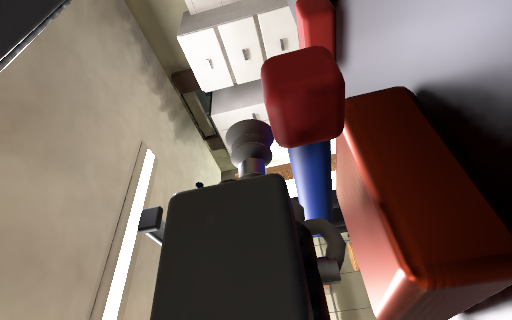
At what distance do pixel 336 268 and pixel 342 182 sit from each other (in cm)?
12.7

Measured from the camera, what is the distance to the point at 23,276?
1.834 meters

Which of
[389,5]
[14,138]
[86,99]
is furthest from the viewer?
[86,99]

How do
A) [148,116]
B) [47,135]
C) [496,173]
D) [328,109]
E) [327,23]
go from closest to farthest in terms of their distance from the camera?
[328,109] < [496,173] < [327,23] < [47,135] < [148,116]

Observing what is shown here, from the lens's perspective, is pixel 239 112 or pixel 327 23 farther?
pixel 239 112

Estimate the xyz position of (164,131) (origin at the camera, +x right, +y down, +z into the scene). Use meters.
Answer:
(-1.518, -0.473, 4.407)

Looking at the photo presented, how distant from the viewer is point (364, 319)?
14.631 feet

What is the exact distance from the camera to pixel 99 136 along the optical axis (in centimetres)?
286.1

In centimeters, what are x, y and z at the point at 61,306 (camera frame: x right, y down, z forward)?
(-150.5, 113.4, 205.6)

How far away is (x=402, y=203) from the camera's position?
11.9 cm

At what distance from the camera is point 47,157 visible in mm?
2201

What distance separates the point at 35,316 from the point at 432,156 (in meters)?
2.613

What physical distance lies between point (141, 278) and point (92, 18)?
3114 millimetres

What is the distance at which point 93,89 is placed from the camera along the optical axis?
292.1 cm

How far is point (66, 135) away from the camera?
2437mm

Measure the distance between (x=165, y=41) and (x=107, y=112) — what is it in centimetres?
204.4

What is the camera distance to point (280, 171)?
5.078 m

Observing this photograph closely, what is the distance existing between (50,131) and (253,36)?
2.557 meters

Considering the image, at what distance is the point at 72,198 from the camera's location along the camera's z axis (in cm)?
235.9

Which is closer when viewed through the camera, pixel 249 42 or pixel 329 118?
pixel 329 118

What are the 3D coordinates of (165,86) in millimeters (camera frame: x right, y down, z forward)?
(-1642, -1334, 4820)

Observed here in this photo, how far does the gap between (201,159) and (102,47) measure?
3.074 m
